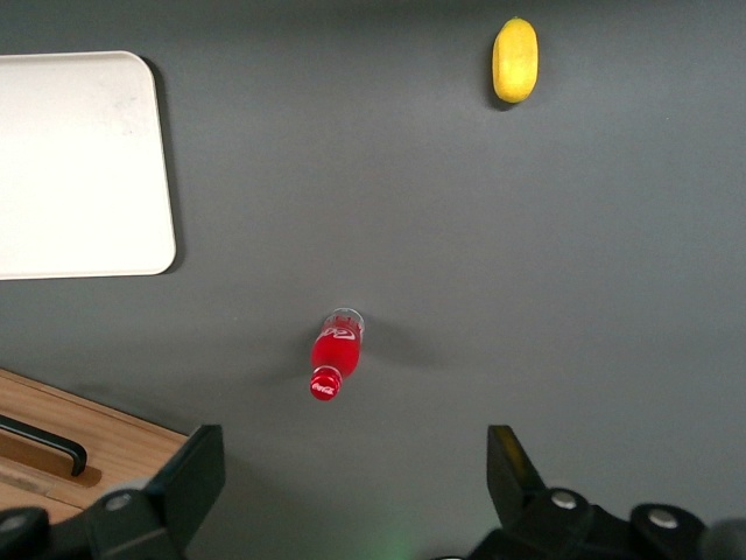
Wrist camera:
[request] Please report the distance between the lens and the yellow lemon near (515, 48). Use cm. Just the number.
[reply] 49.2
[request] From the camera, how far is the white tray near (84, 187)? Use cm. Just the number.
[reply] 56.9
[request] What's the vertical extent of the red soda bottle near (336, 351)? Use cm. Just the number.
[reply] 18.8
